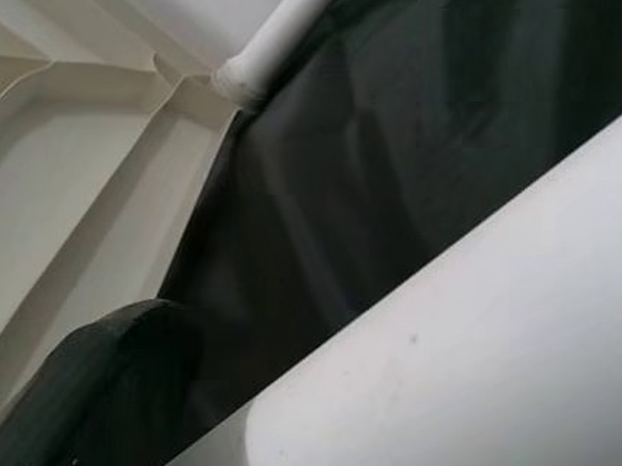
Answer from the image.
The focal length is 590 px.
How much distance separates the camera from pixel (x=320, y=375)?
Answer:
82 millimeters
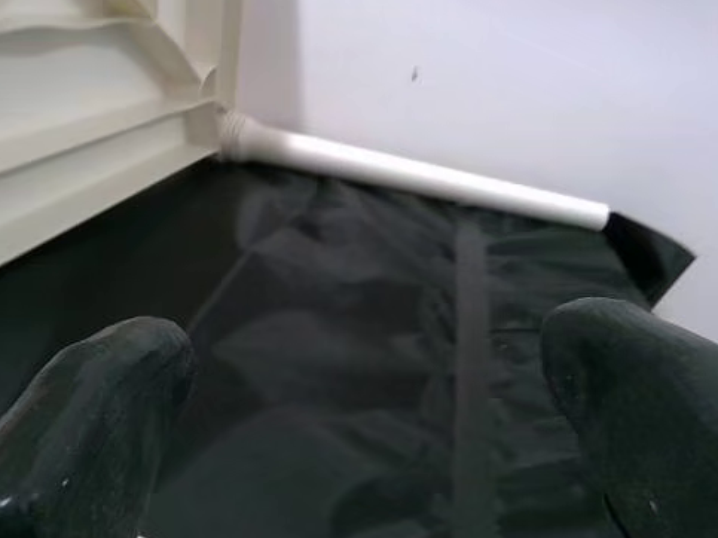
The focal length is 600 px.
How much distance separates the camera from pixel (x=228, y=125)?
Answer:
486 millimeters
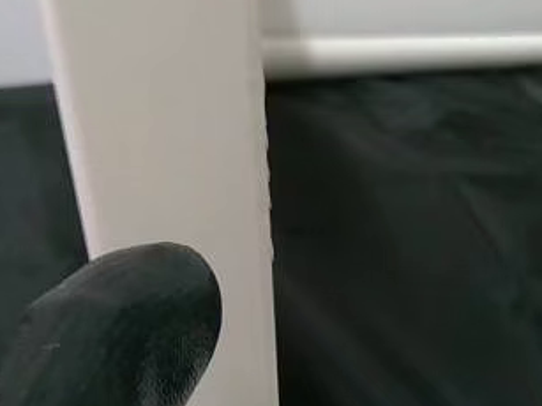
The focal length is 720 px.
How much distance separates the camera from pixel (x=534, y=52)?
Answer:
557 millimeters
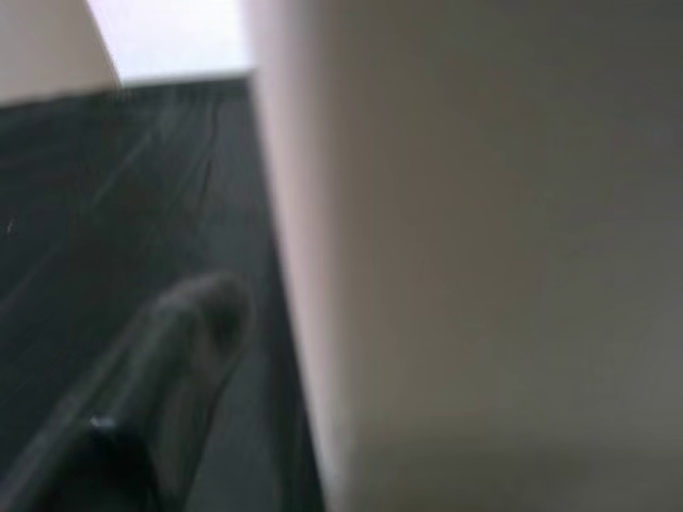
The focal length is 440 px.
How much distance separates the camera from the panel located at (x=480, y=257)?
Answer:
57 millimeters
